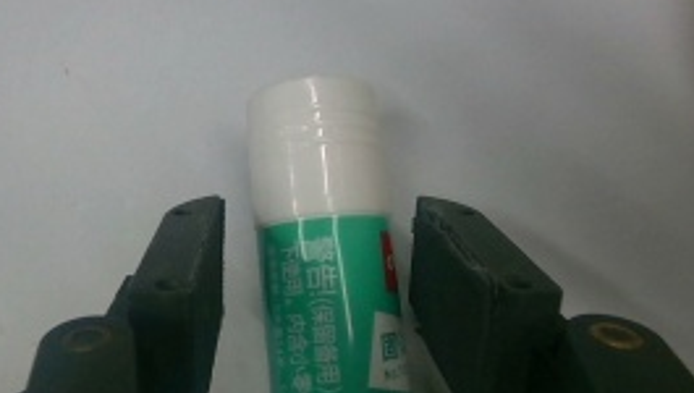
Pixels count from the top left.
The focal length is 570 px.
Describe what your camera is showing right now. Two dark gripper fingers are on either side of a green tube with a white cap and printed Chinese text, lying on a plain pale surface.
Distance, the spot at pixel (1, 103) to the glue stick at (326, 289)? ~10.0 centimeters
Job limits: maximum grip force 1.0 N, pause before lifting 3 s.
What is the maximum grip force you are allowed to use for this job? 1.0 N
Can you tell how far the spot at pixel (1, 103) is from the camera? ~13.4 centimeters
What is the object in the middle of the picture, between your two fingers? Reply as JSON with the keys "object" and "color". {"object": "capped tube, likely a glue stick", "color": "green and white"}
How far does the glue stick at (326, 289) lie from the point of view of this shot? ~9.4 centimeters
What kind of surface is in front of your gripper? A plain, pale grey-white surface
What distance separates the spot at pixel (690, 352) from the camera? ~11.3 centimeters
